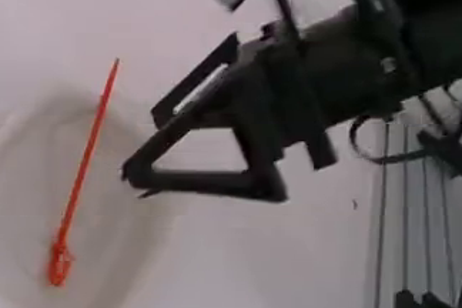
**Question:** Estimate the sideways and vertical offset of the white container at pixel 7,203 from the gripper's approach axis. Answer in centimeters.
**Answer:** left by 13.2 cm, down by 18.2 cm

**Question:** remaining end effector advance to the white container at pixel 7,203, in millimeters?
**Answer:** approx. 254 mm

